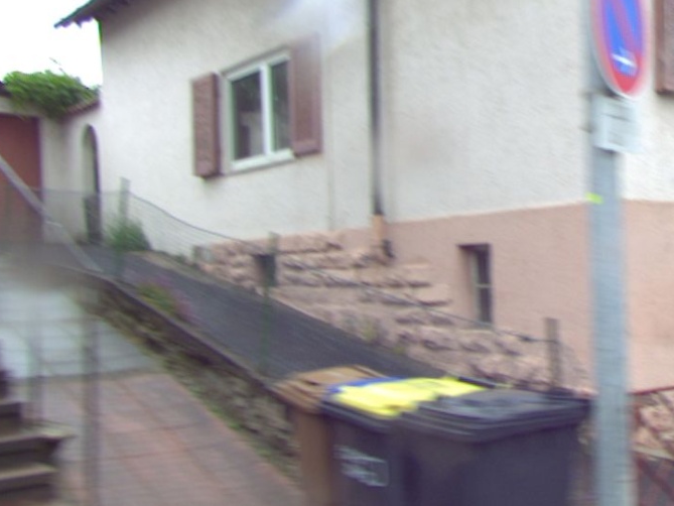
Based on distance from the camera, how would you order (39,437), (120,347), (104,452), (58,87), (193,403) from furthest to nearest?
(58,87), (120,347), (193,403), (104,452), (39,437)

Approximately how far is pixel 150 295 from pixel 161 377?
1380 millimetres

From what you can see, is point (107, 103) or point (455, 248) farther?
point (107, 103)

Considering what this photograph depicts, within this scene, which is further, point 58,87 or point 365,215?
point 58,87

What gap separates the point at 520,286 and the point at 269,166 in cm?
480

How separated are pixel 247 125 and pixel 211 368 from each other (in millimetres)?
6329

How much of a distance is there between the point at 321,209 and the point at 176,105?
14.3 feet

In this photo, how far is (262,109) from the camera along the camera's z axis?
1280 cm

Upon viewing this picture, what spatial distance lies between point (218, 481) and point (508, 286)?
328 centimetres

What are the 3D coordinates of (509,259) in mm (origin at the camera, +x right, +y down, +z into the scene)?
(1495, 46, 8574)

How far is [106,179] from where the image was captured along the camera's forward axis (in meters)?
17.6

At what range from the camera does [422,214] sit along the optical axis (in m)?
9.66

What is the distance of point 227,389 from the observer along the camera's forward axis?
7.69 meters

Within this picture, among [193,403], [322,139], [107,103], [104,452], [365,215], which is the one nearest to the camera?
[104,452]

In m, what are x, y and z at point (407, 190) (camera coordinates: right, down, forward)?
(0.71, -0.59, 9.98)

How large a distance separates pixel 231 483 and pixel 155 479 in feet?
1.48

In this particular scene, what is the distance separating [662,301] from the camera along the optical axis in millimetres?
7841

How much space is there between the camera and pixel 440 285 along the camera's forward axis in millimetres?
9489

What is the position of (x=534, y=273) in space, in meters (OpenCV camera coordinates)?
(1.66, 0.16, 8.32)

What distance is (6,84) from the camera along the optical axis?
18.2 metres

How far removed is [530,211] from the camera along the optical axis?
8.36 metres

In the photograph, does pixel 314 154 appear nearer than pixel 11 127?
Yes

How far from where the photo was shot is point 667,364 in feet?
25.7
